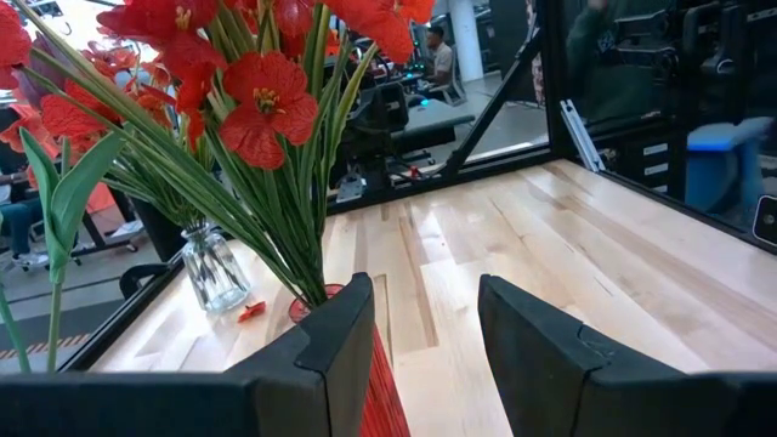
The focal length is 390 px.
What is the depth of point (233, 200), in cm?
16.1
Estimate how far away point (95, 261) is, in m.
3.510
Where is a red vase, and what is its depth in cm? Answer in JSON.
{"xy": [381, 413], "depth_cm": 22.4}
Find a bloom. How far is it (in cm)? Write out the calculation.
Pixel: (265, 80)
Edge pixels: (265, 168), (273, 52)
Size in pixels = sqrt((273 - 265)**2 + (168 - 52)**2) = 116 px
True size ~ 3.7 cm
Depth = focal length * true size / size in pixels = 390 * 3.7 / 116 = 12.4 cm
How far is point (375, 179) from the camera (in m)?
0.754
